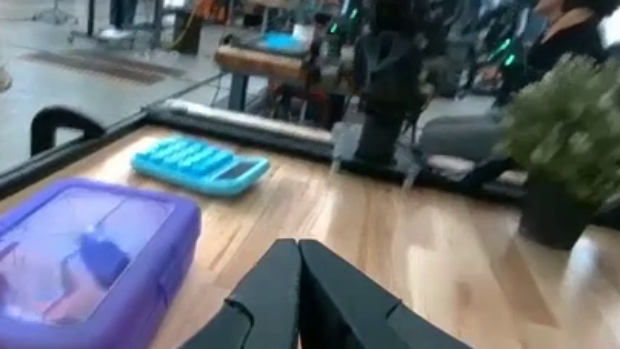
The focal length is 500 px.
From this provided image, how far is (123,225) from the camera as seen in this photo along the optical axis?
371 millimetres

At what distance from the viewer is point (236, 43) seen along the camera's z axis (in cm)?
198.3

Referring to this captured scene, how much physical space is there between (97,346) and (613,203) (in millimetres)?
518

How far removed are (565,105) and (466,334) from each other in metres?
0.290

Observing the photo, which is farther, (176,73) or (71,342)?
(176,73)

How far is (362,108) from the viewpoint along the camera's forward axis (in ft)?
2.447

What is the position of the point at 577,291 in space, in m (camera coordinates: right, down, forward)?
(0.277, 0.122, 0.545)

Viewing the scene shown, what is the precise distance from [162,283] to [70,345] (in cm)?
10.2

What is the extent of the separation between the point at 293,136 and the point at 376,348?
2.575ft

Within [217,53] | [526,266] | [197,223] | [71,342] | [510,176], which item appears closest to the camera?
[71,342]

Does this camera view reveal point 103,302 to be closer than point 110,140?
Yes

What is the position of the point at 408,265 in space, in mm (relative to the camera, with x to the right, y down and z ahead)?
(100, 94, 528)

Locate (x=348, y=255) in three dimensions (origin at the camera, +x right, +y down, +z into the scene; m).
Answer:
(0.038, 0.084, 0.520)

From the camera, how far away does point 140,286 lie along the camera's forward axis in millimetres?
304

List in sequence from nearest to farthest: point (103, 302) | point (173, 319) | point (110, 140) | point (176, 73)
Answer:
point (103, 302) → point (173, 319) → point (110, 140) → point (176, 73)

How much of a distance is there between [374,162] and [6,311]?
0.571 m

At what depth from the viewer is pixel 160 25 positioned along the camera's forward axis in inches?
210.51

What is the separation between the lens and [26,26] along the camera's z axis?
5.416 metres

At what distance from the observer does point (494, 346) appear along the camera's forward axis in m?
0.421

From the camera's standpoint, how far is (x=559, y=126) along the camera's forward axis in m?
0.566

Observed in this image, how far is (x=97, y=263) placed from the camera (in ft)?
1.050

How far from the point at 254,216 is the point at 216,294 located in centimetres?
16.3

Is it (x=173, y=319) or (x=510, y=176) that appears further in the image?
(x=510, y=176)
